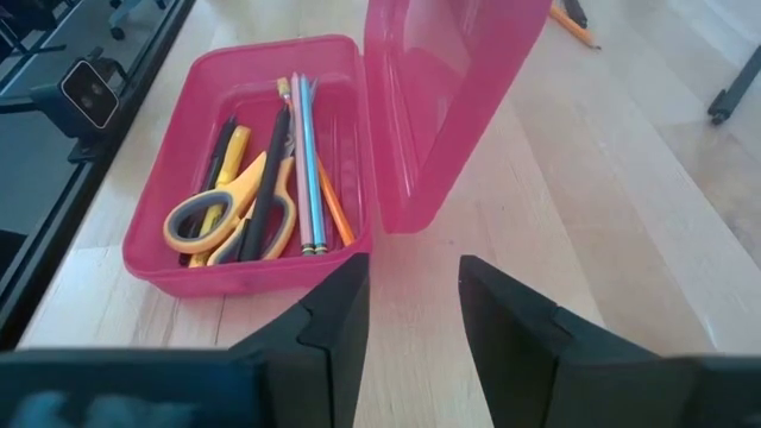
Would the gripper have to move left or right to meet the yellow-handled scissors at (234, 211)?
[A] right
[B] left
[B] left
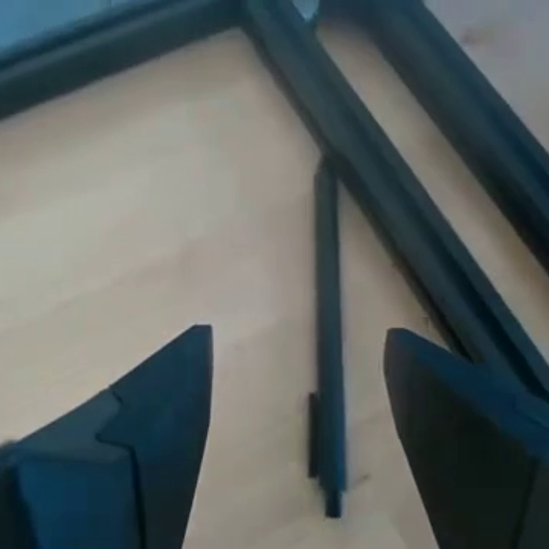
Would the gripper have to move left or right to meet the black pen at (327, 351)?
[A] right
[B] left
[A] right
